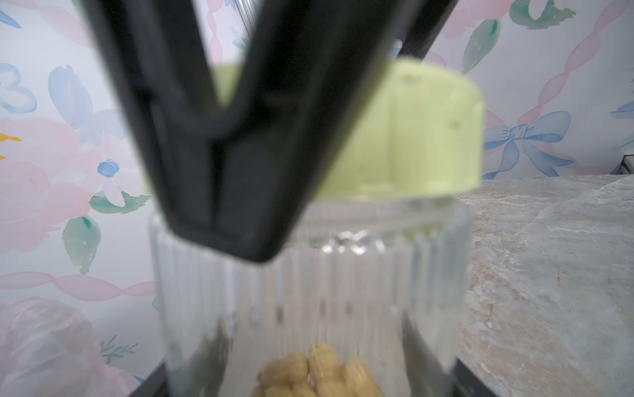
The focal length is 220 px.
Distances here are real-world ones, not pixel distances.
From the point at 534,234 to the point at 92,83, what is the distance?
0.78 metres

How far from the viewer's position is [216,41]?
55.8cm

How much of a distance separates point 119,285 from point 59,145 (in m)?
0.24

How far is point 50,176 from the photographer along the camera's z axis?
0.35 m

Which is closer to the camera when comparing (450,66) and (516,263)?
(516,263)

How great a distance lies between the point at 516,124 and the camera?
0.47m

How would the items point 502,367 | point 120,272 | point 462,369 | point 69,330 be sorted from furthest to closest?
point 120,272 → point 502,367 → point 69,330 → point 462,369

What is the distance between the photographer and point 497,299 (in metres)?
0.31

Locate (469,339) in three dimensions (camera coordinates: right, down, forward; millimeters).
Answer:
(202, 166, 285)

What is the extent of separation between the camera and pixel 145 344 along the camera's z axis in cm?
44.0

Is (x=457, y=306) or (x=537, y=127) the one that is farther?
(x=537, y=127)

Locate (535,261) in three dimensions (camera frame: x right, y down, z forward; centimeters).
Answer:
(33.3, 8.3, 33.1)

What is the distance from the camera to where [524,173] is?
50.2cm

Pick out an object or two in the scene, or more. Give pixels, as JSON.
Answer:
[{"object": "peanuts", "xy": [319, 375]}]

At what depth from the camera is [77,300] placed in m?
0.37

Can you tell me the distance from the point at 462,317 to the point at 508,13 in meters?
0.48

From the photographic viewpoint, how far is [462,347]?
11.09 inches

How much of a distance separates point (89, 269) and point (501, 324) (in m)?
0.64
